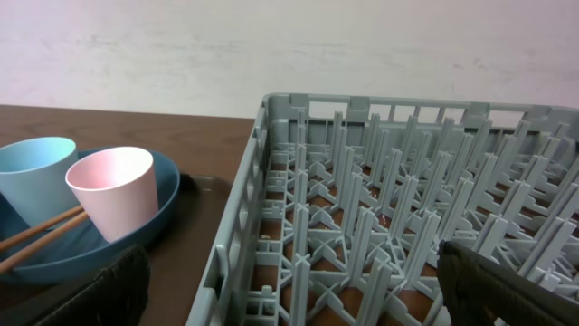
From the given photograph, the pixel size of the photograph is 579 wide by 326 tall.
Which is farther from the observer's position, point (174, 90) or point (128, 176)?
point (174, 90)

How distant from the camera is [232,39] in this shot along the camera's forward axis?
21.27 inches

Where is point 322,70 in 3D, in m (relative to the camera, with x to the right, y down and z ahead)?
(0.067, -0.173, 0.555)

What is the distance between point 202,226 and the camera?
0.342 m

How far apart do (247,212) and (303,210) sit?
56mm

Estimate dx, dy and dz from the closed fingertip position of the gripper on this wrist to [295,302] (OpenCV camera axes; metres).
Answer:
(0.006, 0.066, 0.114)

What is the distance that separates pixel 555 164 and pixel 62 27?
89.4cm

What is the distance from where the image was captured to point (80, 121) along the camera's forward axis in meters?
0.583

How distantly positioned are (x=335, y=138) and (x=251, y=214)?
214mm

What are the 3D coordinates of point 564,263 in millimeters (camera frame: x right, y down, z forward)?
(278, 102, 292)

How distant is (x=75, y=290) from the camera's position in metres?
0.067

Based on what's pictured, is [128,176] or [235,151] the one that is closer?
[128,176]

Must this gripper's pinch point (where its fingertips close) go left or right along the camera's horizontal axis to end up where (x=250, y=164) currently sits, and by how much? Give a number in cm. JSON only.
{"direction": "left", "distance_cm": 3.5}

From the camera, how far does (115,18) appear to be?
53.8 centimetres

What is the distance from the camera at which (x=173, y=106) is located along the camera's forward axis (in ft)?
2.031

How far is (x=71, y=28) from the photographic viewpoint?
554 mm

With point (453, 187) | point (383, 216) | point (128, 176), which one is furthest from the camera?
point (453, 187)

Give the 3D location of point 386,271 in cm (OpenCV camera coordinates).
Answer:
(6.6, 7.2, 19.3)

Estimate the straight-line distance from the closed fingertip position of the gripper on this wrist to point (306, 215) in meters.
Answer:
0.145

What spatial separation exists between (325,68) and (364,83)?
0.264 ft

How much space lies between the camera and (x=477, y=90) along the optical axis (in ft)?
1.805

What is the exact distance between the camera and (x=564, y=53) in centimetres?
50.8

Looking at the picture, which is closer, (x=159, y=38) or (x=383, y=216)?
(x=383, y=216)

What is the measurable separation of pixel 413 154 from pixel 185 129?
412 mm

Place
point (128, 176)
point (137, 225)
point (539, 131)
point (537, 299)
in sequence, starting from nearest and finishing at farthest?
point (537, 299) < point (137, 225) < point (128, 176) < point (539, 131)

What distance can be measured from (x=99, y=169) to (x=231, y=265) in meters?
0.193

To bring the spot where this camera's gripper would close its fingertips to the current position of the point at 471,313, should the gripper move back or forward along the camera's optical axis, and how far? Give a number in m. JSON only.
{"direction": "back", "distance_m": 0.021}
